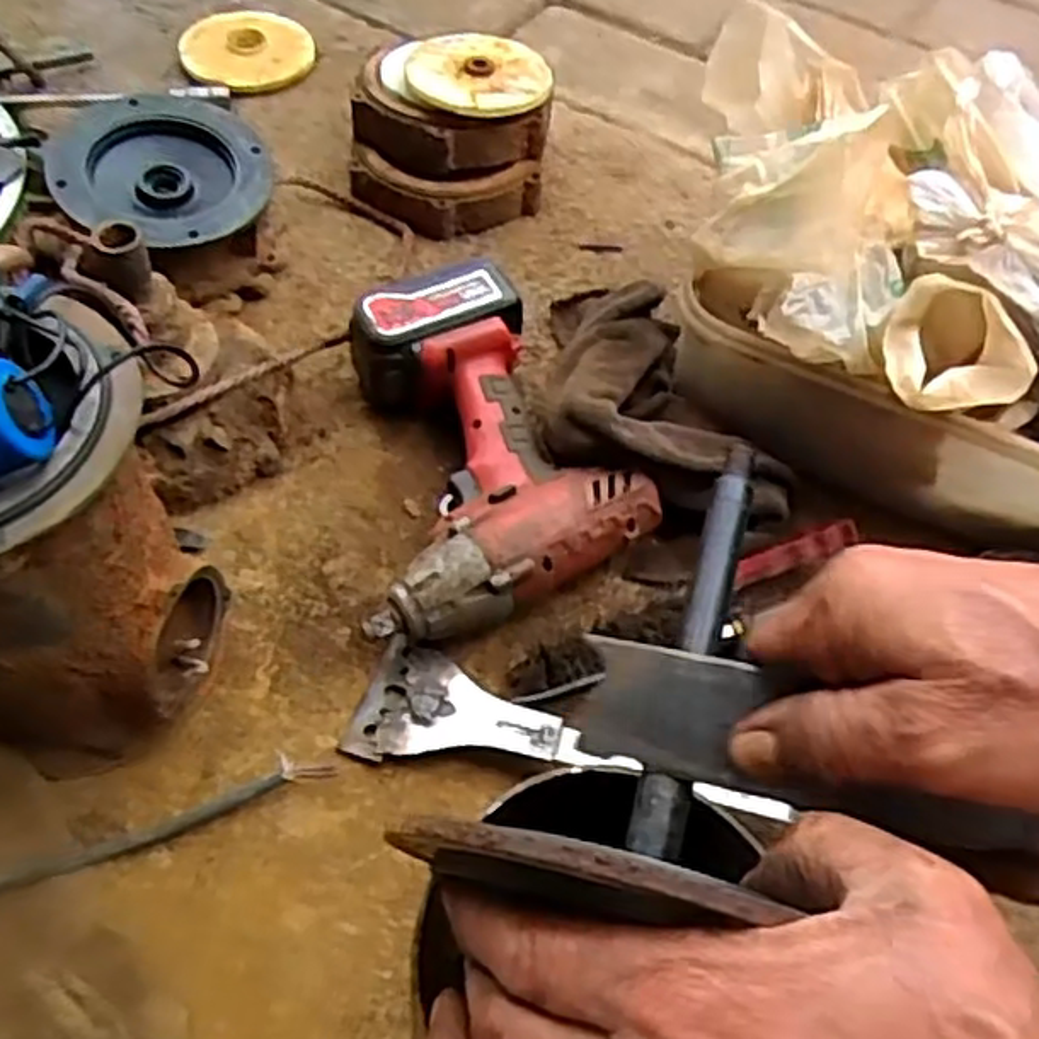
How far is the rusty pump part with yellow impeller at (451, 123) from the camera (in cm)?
77.1
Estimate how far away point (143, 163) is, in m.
0.682
